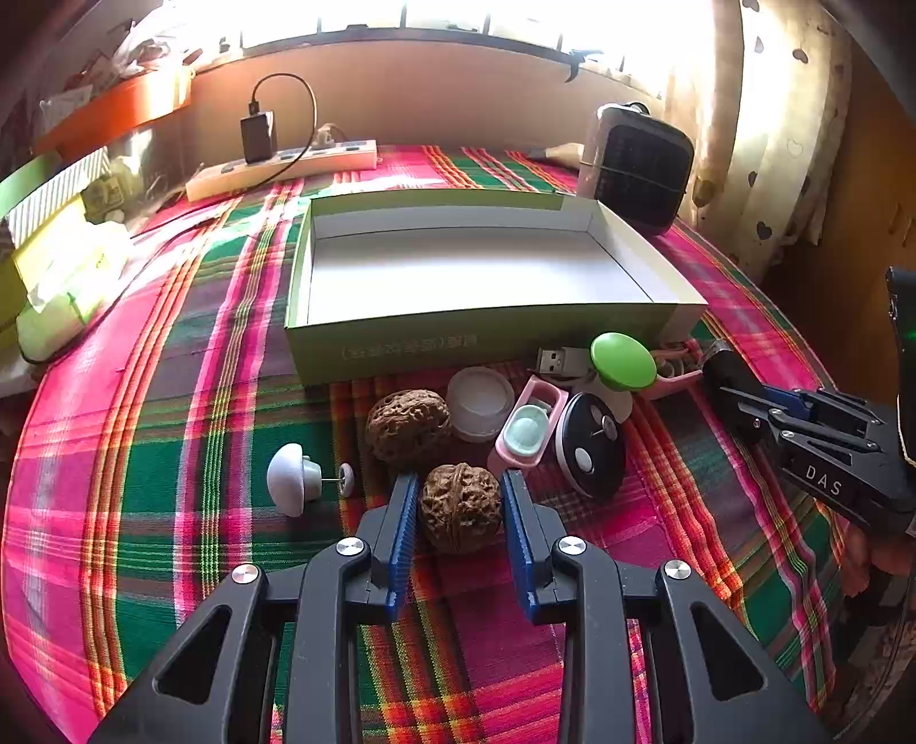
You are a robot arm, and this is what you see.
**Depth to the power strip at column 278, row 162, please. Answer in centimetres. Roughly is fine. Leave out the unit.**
32

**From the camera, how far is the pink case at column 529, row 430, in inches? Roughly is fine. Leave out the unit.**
5

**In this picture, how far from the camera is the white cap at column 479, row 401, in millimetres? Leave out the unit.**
136

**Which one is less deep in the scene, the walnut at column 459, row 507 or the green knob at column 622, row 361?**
walnut

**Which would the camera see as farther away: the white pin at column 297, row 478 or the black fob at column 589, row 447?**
black fob

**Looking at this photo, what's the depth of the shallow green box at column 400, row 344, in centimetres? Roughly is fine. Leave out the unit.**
14

